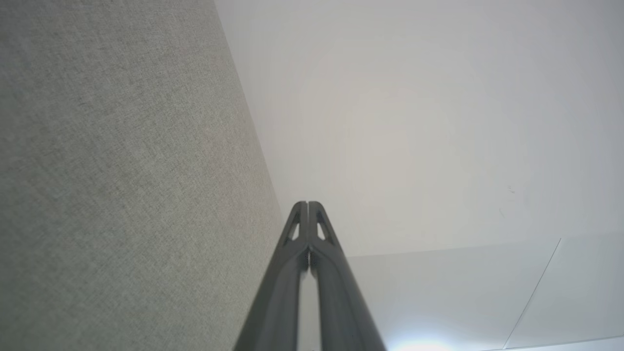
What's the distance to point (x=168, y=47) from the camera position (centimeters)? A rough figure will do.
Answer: about 21 centimeters
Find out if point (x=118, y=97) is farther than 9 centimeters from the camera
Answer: yes
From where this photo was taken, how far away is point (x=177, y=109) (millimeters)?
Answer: about 211 millimeters
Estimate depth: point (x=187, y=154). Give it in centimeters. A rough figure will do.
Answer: about 21 centimeters
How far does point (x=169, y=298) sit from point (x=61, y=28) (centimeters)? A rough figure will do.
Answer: about 19 centimeters
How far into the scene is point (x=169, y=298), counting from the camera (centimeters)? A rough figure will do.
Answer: about 18 centimeters
